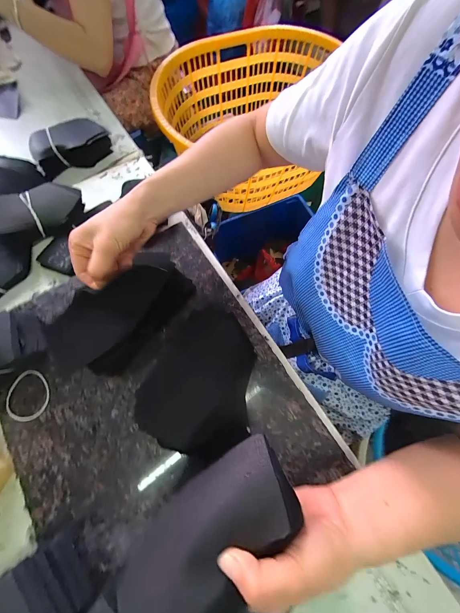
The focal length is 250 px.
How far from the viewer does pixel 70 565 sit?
302mm

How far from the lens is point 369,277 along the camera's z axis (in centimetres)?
22.4

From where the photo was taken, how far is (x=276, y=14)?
1.083 metres

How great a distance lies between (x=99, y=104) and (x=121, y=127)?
0.308 ft

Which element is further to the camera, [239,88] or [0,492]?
[239,88]

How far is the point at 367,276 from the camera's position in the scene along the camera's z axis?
0.739ft

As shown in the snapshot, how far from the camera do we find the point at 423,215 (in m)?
0.172

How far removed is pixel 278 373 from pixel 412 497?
0.181 m

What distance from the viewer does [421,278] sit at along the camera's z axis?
185 mm

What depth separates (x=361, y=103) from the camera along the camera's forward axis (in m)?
0.179

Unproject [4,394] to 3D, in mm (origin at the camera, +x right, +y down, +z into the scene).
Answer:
(-308, 114, 368)

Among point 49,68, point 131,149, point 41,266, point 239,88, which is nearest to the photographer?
point 41,266

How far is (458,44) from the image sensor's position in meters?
0.130

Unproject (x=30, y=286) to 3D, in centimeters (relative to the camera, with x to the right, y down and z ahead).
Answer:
(-33.6, -4.1, 43.0)

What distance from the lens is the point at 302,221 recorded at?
943 millimetres

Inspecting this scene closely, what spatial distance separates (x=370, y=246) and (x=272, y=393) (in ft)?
0.797

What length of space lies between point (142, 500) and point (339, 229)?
1.284 feet

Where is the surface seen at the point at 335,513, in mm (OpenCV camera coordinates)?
(94, 177, 236)

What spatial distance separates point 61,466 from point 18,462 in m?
0.055

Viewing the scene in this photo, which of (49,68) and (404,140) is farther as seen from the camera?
(49,68)

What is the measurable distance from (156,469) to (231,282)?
0.283m

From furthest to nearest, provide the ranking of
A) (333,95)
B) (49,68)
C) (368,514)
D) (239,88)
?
(239,88), (49,68), (368,514), (333,95)

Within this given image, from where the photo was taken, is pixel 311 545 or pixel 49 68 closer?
pixel 311 545
